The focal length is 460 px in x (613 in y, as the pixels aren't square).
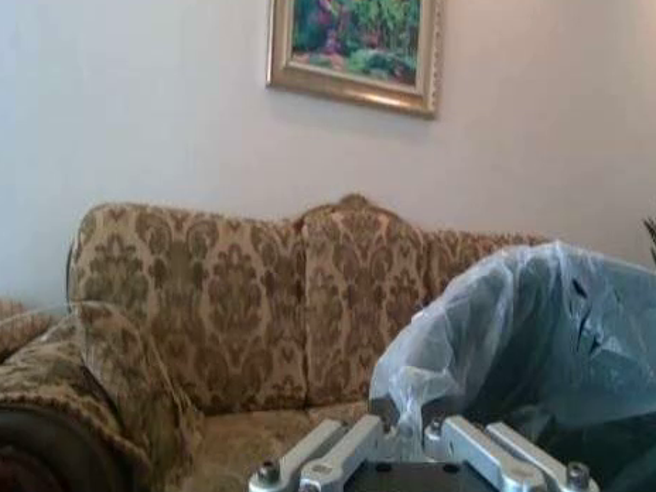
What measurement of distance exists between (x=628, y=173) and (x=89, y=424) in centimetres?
292.6

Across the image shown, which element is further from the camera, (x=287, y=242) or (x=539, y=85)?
(x=539, y=85)

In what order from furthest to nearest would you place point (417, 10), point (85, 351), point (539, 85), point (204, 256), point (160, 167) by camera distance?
point (539, 85) > point (417, 10) > point (160, 167) > point (204, 256) > point (85, 351)

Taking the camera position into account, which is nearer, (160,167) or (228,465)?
(228,465)

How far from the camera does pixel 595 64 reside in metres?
2.528

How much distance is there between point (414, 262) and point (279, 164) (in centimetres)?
65.3

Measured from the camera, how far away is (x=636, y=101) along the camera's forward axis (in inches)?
104.09

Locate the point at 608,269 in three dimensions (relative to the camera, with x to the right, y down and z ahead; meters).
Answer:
(0.150, 0.009, 0.230)

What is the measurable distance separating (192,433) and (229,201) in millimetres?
820

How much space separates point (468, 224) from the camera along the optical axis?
2.271m

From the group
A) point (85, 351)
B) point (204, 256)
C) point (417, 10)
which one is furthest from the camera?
point (417, 10)

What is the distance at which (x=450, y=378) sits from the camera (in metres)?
0.207

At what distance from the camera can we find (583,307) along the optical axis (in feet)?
0.758

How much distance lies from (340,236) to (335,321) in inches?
9.73

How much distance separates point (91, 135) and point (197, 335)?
28.17 inches

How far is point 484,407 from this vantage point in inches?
9.04

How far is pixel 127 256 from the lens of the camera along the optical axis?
1536 mm

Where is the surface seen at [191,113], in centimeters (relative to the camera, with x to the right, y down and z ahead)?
(-53.3, -39.1, 188.5)

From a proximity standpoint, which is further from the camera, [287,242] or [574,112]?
[574,112]

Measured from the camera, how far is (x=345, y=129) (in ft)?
6.815

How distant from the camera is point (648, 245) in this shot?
2706mm

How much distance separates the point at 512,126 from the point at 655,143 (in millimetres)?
1169

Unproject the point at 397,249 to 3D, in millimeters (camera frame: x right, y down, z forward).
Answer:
(282, 10, 1844)
